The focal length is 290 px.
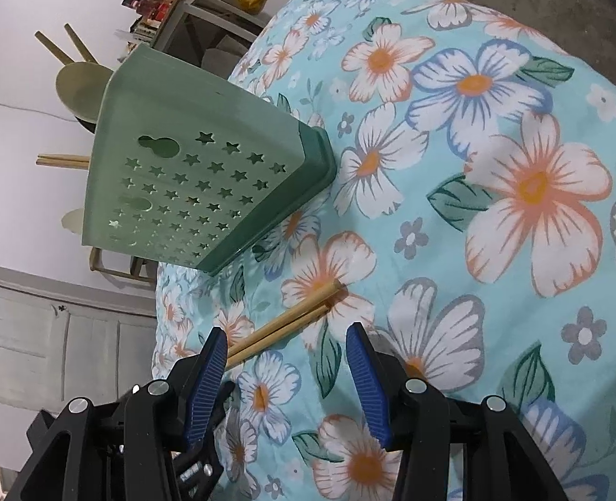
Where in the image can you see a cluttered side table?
(194, 2)

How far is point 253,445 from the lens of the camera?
0.169 m

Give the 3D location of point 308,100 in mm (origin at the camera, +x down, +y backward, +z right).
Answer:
(-118, -205, 2)

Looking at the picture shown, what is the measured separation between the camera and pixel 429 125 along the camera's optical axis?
0.120 metres

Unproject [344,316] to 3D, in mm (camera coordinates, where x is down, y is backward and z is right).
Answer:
(34, -144, 19)

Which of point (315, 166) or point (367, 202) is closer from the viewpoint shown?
point (367, 202)

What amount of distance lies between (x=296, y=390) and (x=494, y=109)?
0.180m

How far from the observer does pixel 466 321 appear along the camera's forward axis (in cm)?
9.6

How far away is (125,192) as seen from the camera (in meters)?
0.163

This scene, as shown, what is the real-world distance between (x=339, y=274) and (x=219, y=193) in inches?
3.85

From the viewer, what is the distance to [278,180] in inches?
7.14

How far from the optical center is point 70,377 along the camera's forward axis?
124.8 centimetres

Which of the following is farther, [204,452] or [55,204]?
[55,204]

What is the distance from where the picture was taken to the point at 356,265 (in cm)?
14.6

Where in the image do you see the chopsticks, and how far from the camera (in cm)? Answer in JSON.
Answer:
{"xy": [287, 322], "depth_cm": 16.9}

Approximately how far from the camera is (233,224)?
0.714ft

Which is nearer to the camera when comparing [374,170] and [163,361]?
[374,170]

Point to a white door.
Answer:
[31, 341]

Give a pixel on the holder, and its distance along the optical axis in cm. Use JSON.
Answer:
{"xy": [194, 178], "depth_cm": 16.7}

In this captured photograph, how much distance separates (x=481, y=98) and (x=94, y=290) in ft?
6.810

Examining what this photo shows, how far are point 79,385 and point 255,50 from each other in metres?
2.062
